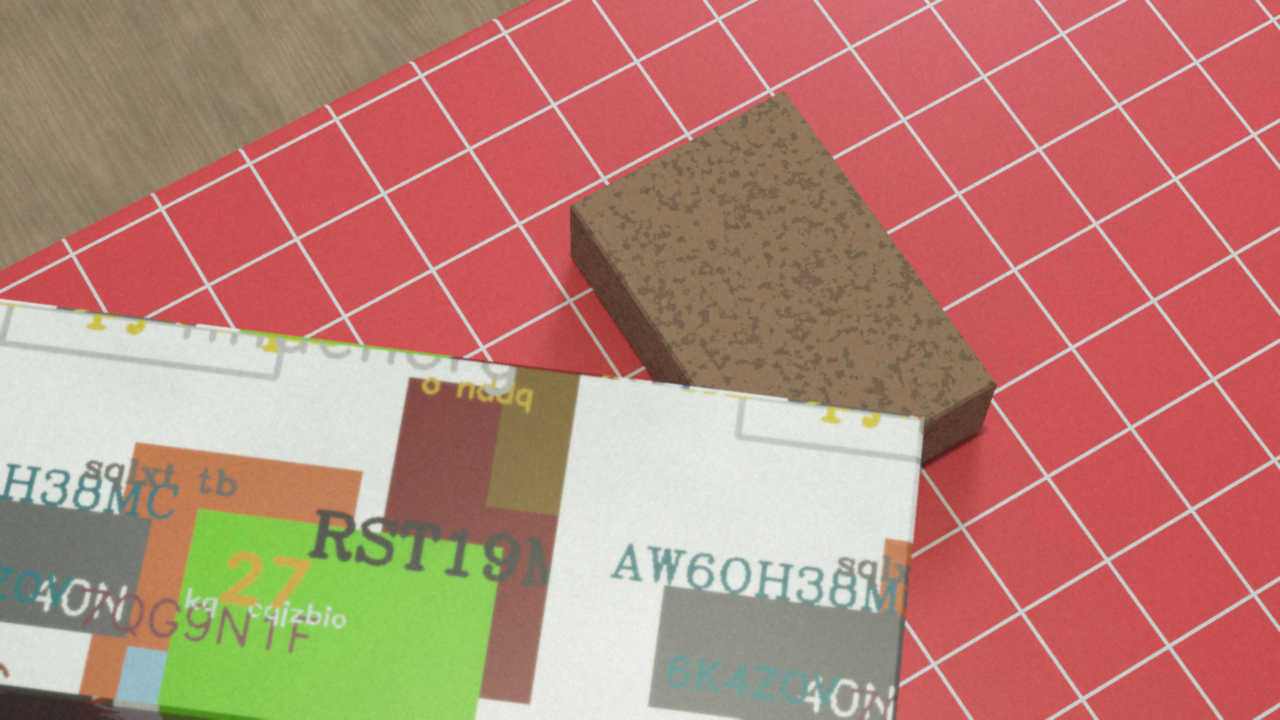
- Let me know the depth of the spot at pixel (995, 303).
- Roughly 65.2 cm from the viewpoint.
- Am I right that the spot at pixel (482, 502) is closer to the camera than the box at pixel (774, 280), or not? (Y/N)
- Y
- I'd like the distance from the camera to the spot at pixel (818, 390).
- Roughly 61.1 cm.
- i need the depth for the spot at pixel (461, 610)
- About 38.3 cm.
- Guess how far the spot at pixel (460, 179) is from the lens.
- 66.4 cm from the camera.
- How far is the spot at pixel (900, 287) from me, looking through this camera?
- Depth: 62.2 cm.
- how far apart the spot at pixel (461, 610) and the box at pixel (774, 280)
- approx 25.2 cm
